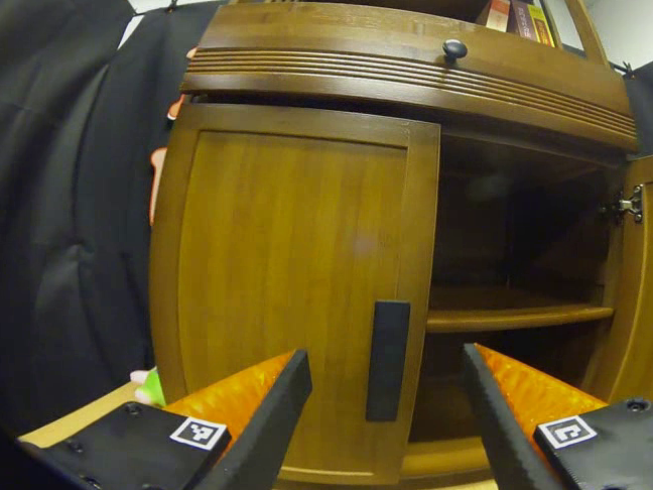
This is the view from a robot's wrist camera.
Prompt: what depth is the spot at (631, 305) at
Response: Roughly 9.9 in.

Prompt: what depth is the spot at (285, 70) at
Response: Roughly 11.0 in.

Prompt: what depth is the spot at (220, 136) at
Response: Roughly 11.6 in.

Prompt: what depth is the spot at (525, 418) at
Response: Roughly 3.0 in.

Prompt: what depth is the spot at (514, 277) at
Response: Roughly 23.2 in.

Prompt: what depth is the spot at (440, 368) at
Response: Roughly 26.2 in.

